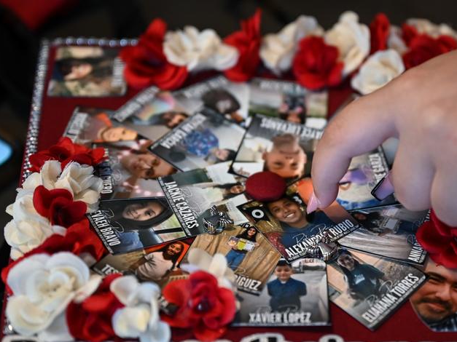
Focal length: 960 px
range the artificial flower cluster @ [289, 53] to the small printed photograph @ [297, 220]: 5 inches.
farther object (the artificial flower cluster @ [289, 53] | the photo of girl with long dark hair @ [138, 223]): The artificial flower cluster.
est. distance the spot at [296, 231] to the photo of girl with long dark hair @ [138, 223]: 3 inches.
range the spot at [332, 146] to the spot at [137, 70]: 6 inches.
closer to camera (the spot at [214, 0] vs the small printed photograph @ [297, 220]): The small printed photograph @ [297, 220].
